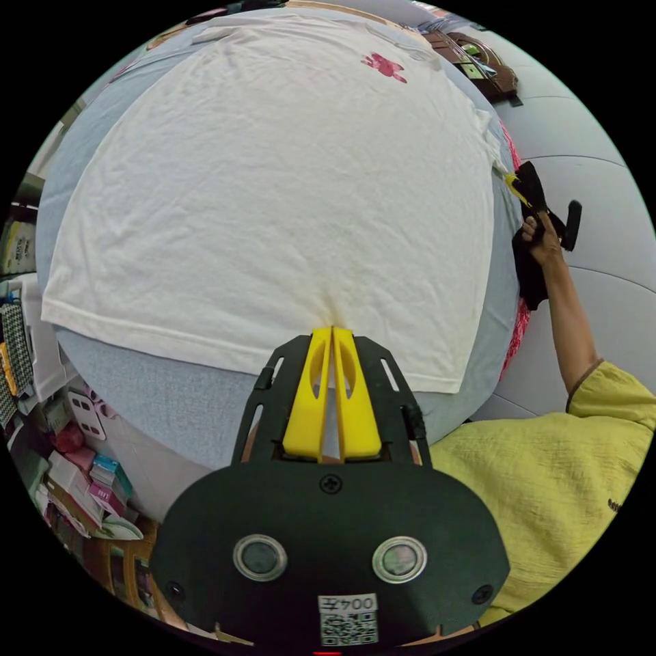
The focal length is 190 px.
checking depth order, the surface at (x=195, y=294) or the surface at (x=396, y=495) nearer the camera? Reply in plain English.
It's the surface at (x=396, y=495).
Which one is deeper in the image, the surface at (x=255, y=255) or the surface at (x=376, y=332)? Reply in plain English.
The surface at (x=376, y=332), by depth.
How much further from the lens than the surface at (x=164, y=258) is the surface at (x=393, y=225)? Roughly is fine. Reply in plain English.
74 mm more distance.
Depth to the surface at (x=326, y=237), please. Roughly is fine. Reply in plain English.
Its depth is about 172 mm.
